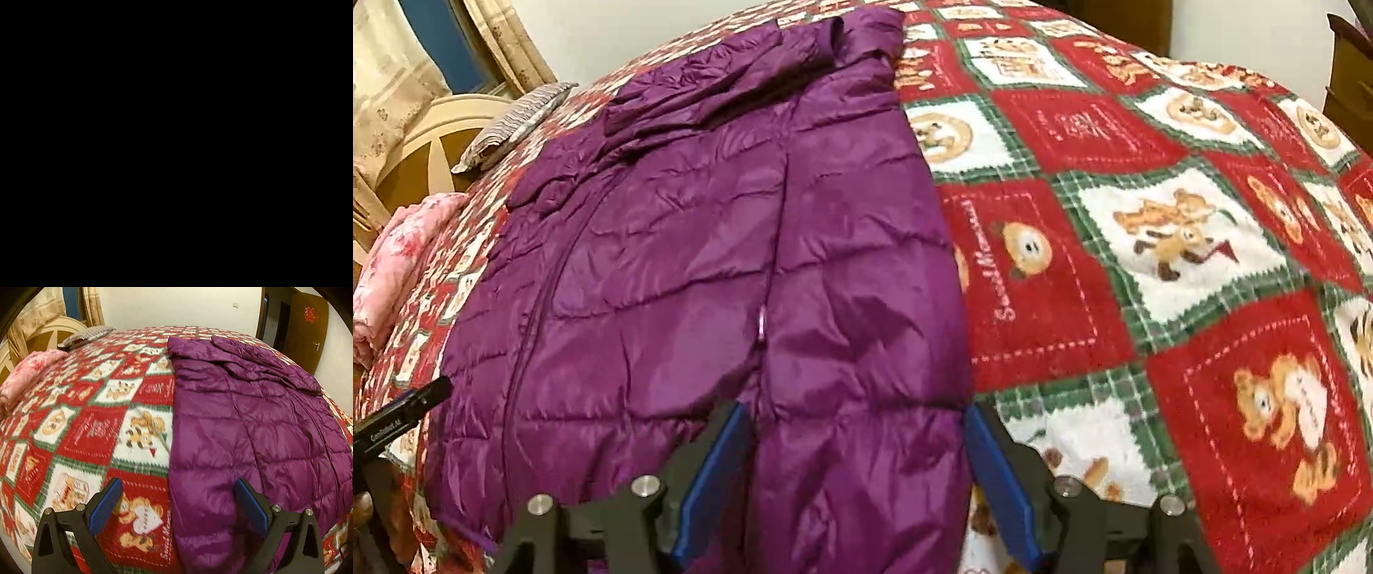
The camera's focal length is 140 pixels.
Between the purple quilted jacket near (x=254, y=430) and the spot at pixel (x=184, y=534), which is further from where the shot was taken?

purple quilted jacket near (x=254, y=430)

Between the spot at pixel (x=273, y=474) and the spot at pixel (x=216, y=331), which is further from where the shot was taken?

spot at pixel (x=216, y=331)

Between the spot at pixel (x=81, y=350) and the spot at pixel (x=119, y=548), which is further from where the shot was taken?

spot at pixel (x=81, y=350)

Could you estimate how far the spot at pixel (x=62, y=447) is from the camera? (in millimeters) No need to be exact. Just the number.

133

Estimate how far the purple quilted jacket near (x=254, y=430) lies from the spot at pixel (x=119, y=548) in the physical scene. (in millimeters) No need to be exact. Just the number.

183

